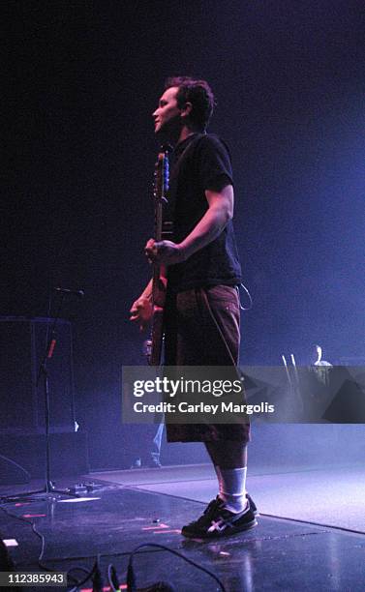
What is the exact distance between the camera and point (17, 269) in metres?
7.87

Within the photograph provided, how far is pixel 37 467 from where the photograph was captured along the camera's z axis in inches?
264

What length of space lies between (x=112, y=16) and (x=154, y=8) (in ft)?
1.40

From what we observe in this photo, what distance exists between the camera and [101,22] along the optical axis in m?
6.64

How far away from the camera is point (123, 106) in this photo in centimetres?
765

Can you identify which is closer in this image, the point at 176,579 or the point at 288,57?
the point at 176,579

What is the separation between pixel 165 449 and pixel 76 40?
497cm

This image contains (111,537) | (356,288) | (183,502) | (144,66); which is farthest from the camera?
(356,288)

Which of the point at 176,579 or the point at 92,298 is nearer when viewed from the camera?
the point at 176,579

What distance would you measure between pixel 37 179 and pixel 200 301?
5.48m

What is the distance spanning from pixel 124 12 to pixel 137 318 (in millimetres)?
4634

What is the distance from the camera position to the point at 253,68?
25.8 feet

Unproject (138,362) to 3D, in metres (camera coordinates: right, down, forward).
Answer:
(-0.55, 0.83, 8.58)

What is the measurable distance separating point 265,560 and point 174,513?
1299 millimetres

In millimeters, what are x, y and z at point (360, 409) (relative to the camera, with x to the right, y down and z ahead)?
(2228, 1423, 8570)

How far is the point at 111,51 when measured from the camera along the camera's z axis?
704 centimetres

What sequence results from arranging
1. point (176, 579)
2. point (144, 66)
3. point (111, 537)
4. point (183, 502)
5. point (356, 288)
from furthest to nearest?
point (356, 288), point (144, 66), point (183, 502), point (111, 537), point (176, 579)

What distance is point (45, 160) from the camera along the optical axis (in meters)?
7.66

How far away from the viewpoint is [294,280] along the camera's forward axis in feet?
32.7

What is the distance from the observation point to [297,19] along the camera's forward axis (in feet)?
24.2

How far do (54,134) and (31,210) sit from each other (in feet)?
2.96

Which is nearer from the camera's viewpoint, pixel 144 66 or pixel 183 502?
pixel 183 502

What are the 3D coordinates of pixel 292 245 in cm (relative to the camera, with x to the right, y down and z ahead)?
(157, -72, 974)
